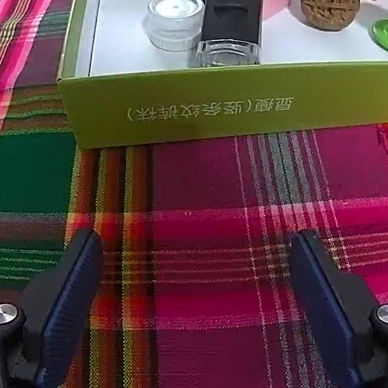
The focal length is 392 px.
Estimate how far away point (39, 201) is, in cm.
13.5
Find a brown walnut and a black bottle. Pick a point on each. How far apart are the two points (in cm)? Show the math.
Brown walnut: at (330, 2), depth ≈ 18.3 cm
Black bottle: at (232, 5), depth ≈ 16.1 cm
Gap in the image plane ≈ 5.5 cm
Depth gap = 18.3 - 16.1 = 2.2 cm
Straight-line distance = sqrt(gap in the image plane^2 + depth gap^2) = sqrt(5.5^2 + 2.2^2) = 5.9 cm
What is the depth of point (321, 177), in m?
0.14
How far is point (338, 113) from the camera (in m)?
0.15
